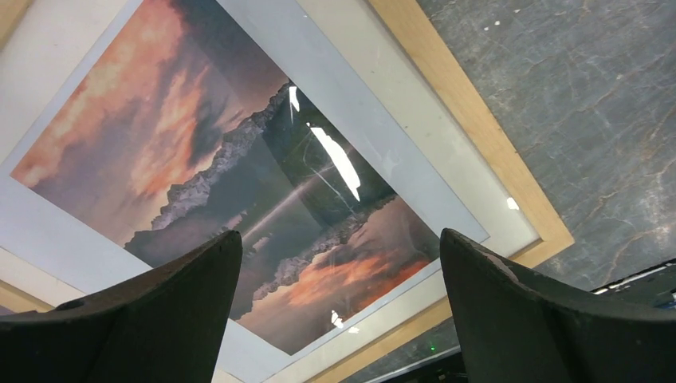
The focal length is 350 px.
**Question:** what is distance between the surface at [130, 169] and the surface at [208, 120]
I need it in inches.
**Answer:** Estimated: 3.0 inches.

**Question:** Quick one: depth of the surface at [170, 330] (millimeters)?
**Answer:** Somewhere near 87 millimeters.

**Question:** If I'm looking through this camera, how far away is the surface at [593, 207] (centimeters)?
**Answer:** Looks like 29.8 centimeters.

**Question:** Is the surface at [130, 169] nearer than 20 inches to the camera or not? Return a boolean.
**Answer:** True

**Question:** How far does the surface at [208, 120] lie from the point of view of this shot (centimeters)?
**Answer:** Close to 24.4 centimeters.

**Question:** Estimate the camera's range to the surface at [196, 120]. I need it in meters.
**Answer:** Roughly 0.243 meters.

